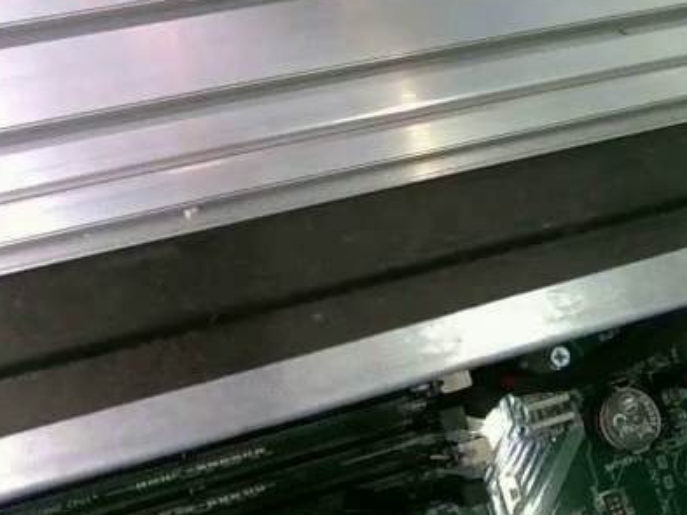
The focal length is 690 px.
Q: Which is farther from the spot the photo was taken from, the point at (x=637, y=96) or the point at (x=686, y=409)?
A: the point at (x=637, y=96)
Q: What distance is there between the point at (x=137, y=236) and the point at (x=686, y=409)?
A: About 19.2 cm, straight-line.
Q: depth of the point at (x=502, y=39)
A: Its depth is about 27.3 cm.
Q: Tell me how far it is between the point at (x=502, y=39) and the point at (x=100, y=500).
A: I get 21.8 cm.
